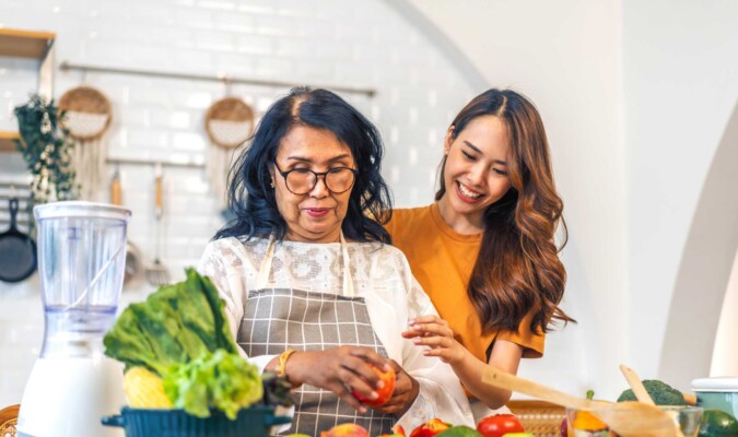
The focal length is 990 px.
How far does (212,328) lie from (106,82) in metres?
3.13

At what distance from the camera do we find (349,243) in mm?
2133

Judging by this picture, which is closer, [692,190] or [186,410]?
[186,410]

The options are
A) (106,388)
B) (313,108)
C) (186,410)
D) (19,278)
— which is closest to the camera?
(186,410)

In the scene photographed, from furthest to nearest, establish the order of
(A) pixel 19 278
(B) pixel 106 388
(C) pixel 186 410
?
(A) pixel 19 278
(B) pixel 106 388
(C) pixel 186 410

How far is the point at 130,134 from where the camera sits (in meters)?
4.15

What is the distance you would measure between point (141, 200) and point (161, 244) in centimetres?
20

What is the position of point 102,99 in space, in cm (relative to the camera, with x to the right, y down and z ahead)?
(-110, -49, 407)

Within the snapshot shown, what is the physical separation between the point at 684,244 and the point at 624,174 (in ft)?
1.57

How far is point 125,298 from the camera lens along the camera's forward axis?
4.06m

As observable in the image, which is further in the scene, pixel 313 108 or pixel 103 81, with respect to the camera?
pixel 103 81

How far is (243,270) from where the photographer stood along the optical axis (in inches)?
77.1

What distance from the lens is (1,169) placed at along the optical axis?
3992 mm

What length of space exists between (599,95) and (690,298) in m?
0.96

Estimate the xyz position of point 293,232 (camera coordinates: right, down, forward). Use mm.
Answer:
(-158, 29, 2070)

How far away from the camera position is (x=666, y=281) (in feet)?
13.4

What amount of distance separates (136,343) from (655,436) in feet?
2.34

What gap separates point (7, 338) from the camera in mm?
3939

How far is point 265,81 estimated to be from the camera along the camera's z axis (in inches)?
169

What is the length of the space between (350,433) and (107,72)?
314 cm

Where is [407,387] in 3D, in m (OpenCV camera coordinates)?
(0.06, 0.28, 1.64)

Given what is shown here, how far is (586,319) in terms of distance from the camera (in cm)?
423
